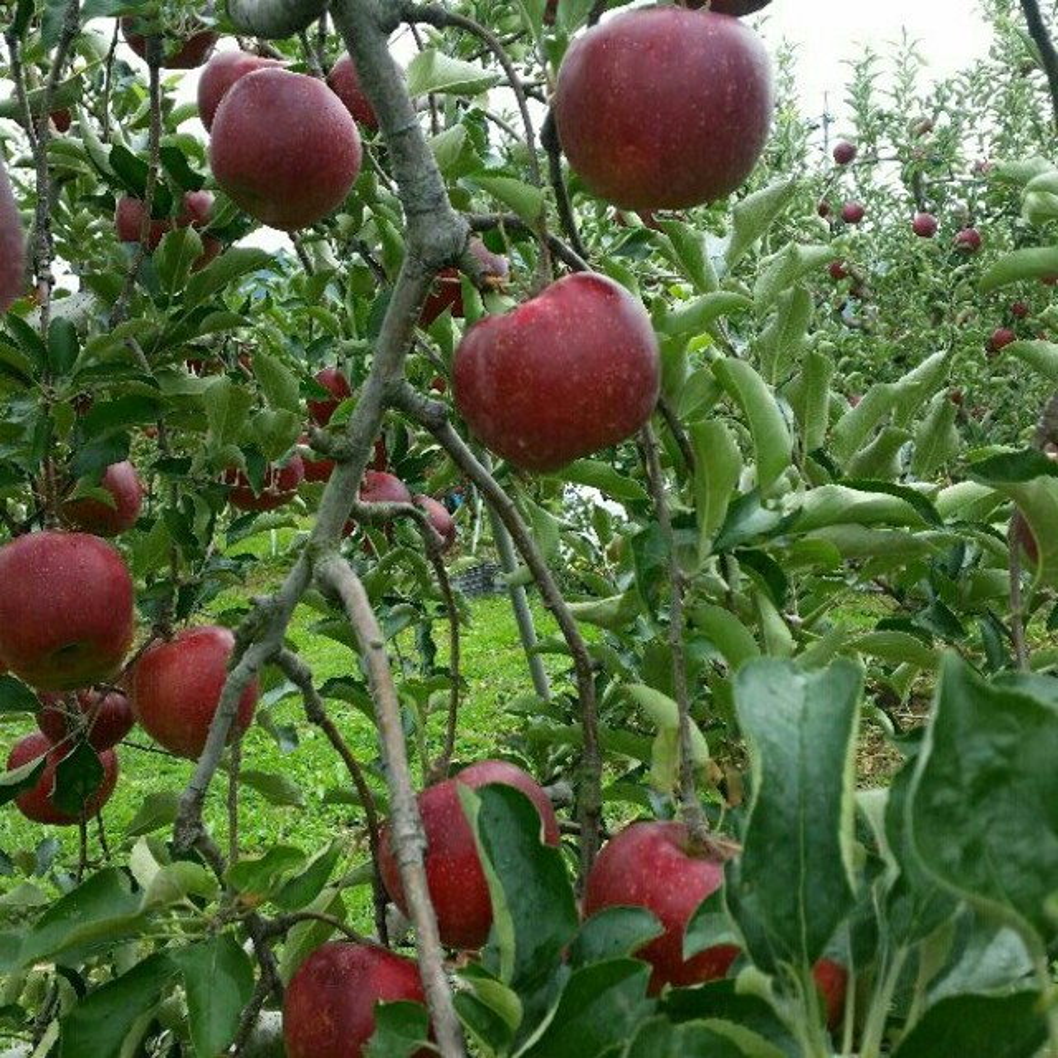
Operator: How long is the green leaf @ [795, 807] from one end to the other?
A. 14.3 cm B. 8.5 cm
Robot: B
